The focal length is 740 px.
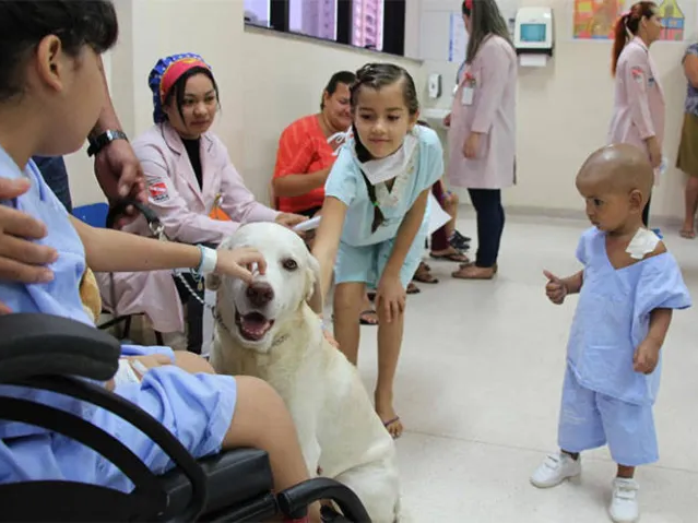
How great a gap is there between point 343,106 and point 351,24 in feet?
7.72

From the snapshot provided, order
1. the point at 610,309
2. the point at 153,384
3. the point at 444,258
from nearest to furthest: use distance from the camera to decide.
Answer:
the point at 153,384 < the point at 610,309 < the point at 444,258

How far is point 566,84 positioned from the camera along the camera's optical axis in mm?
6428

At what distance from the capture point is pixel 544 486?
2052mm

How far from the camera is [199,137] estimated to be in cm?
267

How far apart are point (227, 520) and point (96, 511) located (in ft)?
0.73

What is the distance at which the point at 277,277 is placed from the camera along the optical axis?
5.07ft

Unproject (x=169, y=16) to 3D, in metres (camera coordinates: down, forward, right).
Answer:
(-0.94, 2.87, -0.69)

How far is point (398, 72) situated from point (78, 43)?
1.34 metres

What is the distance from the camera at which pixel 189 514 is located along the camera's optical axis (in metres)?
0.92

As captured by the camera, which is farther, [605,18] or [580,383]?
[605,18]

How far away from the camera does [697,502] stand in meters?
1.97

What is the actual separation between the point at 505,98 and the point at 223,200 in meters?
2.31

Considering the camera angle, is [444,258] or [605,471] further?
[444,258]

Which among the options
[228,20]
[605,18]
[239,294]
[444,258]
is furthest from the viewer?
[605,18]

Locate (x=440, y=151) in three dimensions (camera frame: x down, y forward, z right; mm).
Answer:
(-346, 2313, 288)

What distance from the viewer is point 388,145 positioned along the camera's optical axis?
2.13 metres

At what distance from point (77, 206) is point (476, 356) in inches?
65.7

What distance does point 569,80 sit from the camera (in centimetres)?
642

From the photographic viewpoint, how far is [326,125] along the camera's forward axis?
3.73 m

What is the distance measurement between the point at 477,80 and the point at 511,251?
4.62 ft

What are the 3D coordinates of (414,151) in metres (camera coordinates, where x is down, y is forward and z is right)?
(-0.33, 2.24, 0.20)

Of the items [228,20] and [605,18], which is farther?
[605,18]
